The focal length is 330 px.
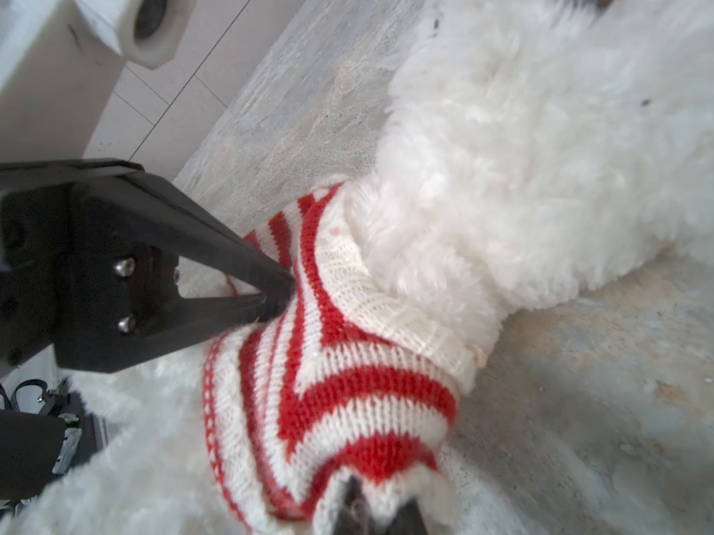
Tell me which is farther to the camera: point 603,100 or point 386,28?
point 386,28

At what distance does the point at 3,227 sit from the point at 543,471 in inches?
7.27

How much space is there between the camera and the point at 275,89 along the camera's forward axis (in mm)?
447

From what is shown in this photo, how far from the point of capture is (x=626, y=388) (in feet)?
0.390

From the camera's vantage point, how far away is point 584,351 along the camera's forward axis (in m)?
0.132

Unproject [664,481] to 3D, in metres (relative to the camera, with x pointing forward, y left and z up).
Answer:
(0.103, -0.103, -0.067)

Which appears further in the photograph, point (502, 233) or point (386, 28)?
point (386, 28)

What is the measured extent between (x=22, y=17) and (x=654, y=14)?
0.165 m

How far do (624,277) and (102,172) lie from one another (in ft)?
0.691

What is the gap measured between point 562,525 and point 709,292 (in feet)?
0.318

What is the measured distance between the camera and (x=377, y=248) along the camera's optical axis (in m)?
0.114

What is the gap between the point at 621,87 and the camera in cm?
8.6

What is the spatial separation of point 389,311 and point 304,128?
30.2cm

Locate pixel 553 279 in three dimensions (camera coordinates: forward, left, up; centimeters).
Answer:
(10.4, -6.3, -0.4)

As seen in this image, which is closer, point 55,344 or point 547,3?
point 547,3

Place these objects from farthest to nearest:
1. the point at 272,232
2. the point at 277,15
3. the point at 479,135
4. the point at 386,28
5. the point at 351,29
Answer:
the point at 277,15, the point at 351,29, the point at 386,28, the point at 272,232, the point at 479,135

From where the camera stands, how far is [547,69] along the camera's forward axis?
96 mm

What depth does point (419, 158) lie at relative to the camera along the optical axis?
11.8 cm

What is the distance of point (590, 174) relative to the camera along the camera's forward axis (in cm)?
9.2

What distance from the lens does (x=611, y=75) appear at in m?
0.087

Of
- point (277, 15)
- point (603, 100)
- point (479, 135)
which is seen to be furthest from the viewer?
point (277, 15)

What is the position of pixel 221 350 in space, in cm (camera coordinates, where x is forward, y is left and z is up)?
(13.4, 5.3, -3.1)

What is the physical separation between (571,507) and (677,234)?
9.3cm
